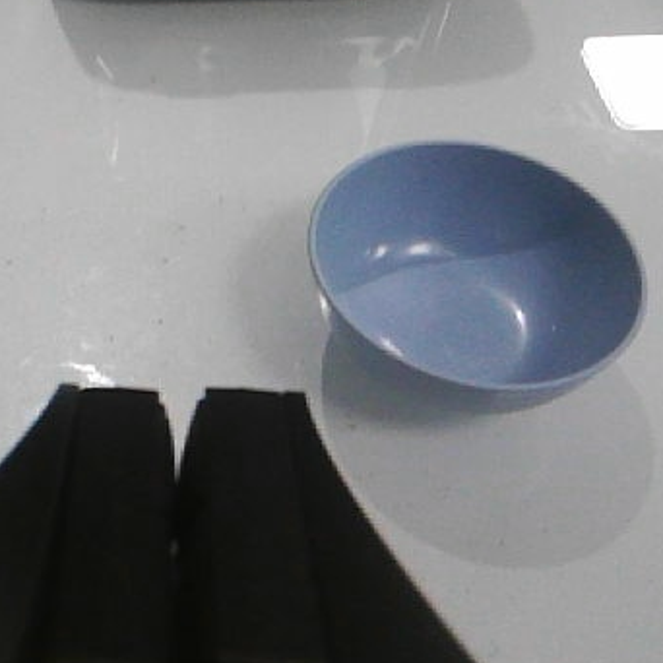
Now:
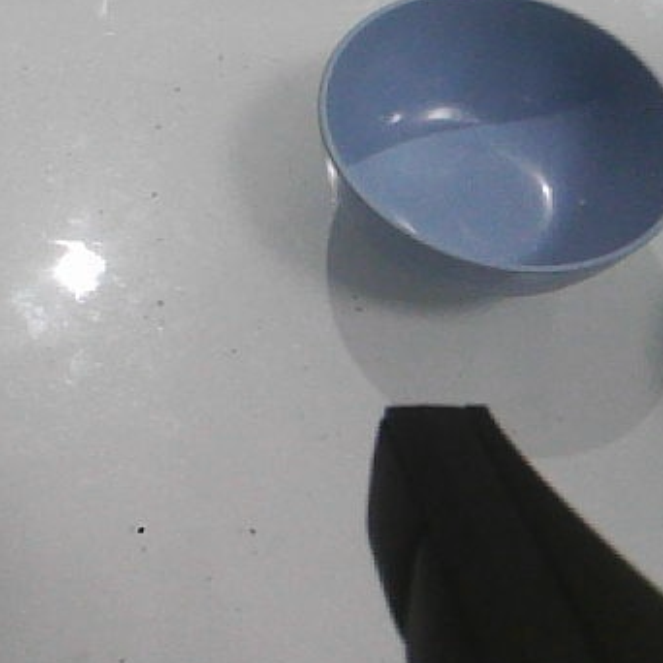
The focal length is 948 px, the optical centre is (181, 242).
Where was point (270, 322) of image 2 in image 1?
hidden
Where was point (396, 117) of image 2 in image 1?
[380, 251]
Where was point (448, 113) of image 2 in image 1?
[428, 248]
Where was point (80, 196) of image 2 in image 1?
[92, 324]
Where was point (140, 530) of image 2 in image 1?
hidden
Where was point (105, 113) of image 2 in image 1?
[116, 249]
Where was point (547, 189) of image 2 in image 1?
[521, 315]
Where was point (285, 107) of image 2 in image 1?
[280, 243]
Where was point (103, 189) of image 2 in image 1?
[113, 317]
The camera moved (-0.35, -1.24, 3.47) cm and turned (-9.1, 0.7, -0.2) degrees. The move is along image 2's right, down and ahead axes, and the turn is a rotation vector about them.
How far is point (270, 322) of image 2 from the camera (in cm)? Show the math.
In image 1: hidden, so can't triangulate
Depth ~ 36.8 cm
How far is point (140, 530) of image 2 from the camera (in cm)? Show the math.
In image 1: hidden, so can't triangulate
Depth ~ 32.8 cm
